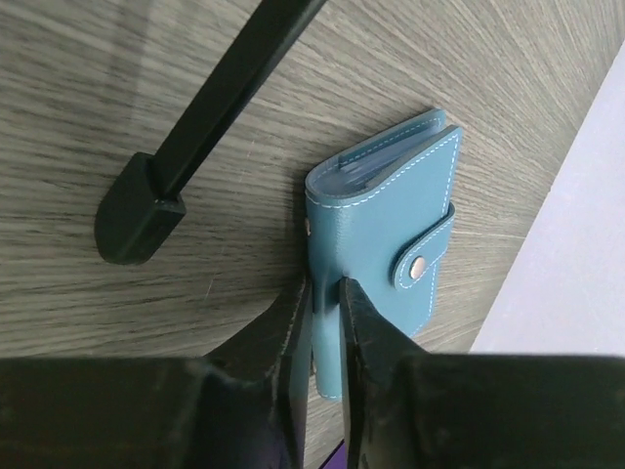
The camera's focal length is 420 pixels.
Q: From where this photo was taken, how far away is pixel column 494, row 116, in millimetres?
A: around 221 mm
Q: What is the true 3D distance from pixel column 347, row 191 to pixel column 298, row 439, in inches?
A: around 2.8 in
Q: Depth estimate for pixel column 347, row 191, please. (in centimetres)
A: around 12.9 cm
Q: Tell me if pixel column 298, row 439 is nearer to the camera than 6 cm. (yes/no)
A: no
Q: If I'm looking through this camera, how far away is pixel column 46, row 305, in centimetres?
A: around 9.4 cm
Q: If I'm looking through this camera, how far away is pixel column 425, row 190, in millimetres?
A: around 153 mm
